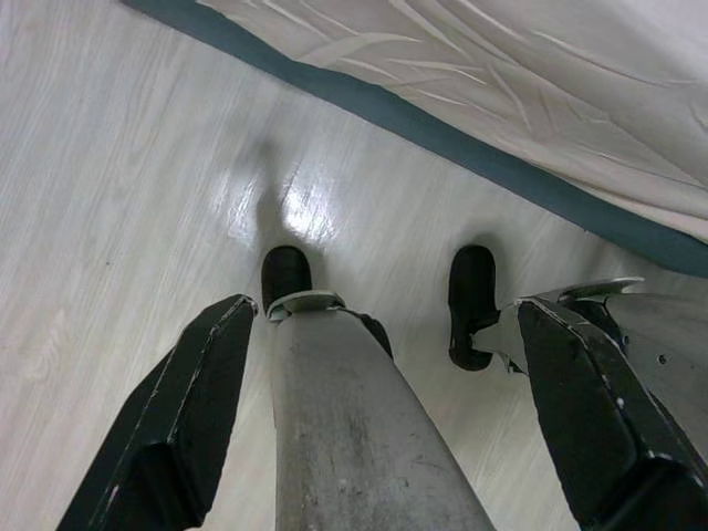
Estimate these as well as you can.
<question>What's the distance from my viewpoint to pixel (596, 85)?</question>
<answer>About 26.6 cm.</answer>
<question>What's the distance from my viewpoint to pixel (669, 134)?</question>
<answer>About 28.2 cm.</answer>
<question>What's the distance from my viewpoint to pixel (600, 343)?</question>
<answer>About 8.6 cm.</answer>
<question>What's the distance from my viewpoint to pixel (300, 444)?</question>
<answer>About 15.8 cm.</answer>
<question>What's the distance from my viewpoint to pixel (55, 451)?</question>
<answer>About 62.4 cm.</answer>
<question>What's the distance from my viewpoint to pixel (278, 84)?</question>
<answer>About 59.3 cm.</answer>
